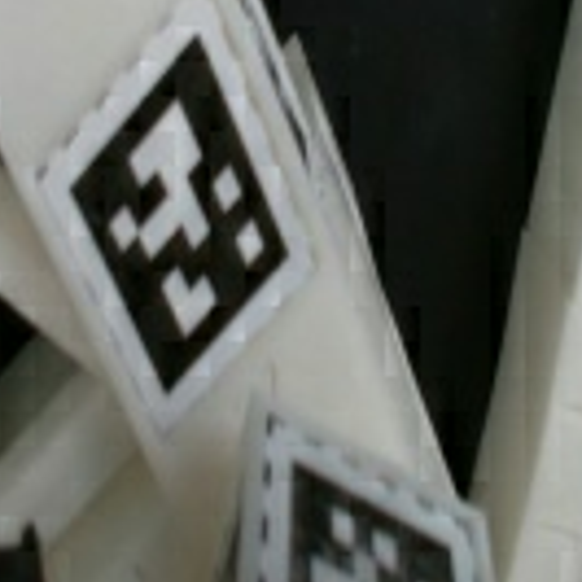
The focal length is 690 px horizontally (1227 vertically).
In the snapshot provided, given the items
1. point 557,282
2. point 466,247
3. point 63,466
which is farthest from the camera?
point 466,247

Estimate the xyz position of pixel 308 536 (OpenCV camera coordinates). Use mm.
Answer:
(2, 15, 75)

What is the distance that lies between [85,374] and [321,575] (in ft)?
0.167

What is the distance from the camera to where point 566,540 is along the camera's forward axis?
0.605 feet

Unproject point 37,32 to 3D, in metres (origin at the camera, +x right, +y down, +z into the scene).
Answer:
(-0.030, -0.017, 0.082)

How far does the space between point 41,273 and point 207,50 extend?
0.033 meters

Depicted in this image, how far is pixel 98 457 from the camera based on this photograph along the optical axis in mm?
106

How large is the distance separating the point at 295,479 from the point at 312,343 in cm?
1.7

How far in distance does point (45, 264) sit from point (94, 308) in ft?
0.043

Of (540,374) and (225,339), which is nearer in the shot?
(225,339)

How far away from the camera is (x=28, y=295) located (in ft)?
0.324

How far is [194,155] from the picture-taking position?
86 mm

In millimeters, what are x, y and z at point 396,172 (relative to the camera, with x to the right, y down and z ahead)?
(29, -19, 192)

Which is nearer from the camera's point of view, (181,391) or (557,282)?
(181,391)

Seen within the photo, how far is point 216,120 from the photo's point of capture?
0.085 metres

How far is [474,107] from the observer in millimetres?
189

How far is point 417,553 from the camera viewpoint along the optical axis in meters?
0.079

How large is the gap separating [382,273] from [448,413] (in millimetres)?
34

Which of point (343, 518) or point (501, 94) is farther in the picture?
point (501, 94)

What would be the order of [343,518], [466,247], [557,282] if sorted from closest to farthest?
1. [343,518]
2. [557,282]
3. [466,247]

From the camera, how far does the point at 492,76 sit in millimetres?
188

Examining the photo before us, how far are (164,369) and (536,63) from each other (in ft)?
0.438

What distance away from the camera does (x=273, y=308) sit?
3.59 inches
